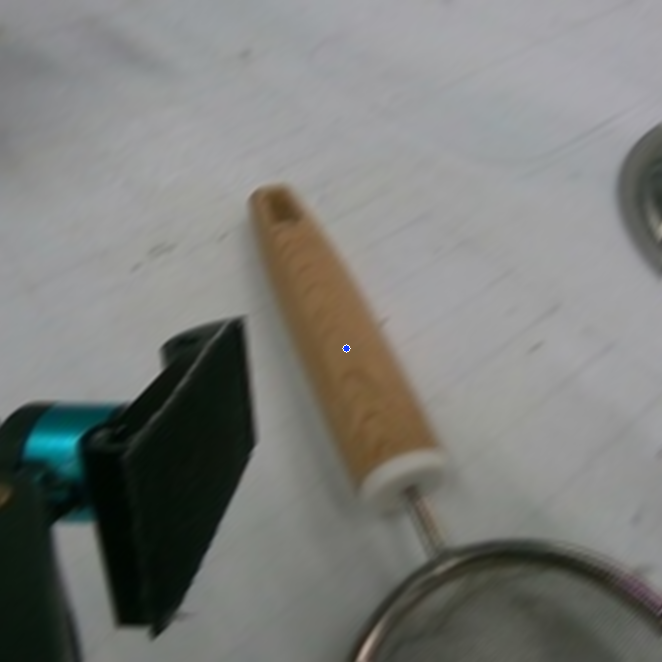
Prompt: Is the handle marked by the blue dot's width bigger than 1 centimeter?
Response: Yes

